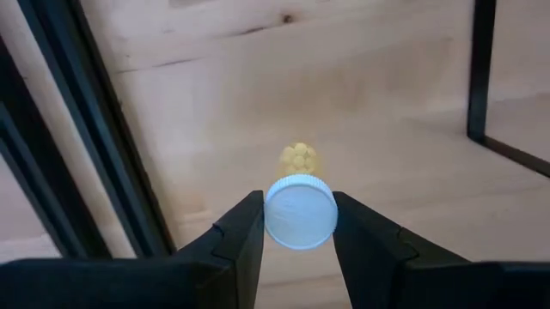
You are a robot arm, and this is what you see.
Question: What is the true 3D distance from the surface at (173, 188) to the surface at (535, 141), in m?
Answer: ~0.24 m

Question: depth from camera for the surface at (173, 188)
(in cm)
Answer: Around 20 cm.

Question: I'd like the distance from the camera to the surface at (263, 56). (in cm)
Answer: It's roughly 16 cm from the lens.

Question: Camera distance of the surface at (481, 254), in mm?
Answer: 214 mm, roughly.

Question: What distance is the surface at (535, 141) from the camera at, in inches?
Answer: It's roughly 7 in from the lens.

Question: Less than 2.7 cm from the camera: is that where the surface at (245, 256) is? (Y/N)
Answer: N

